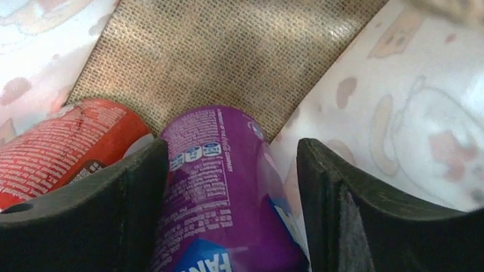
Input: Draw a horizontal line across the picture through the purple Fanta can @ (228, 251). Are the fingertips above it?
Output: yes
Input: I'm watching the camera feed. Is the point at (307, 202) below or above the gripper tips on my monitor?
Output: below
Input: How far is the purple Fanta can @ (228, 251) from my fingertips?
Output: 51 millimeters
